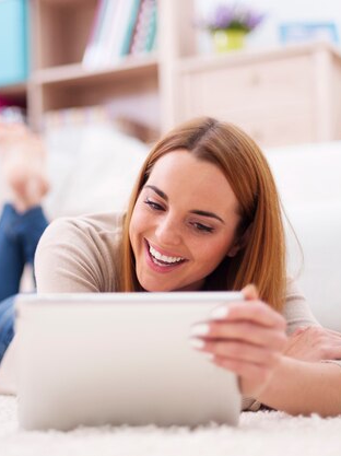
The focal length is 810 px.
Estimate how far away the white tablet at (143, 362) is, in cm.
79.9
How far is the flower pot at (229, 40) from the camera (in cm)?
286.3
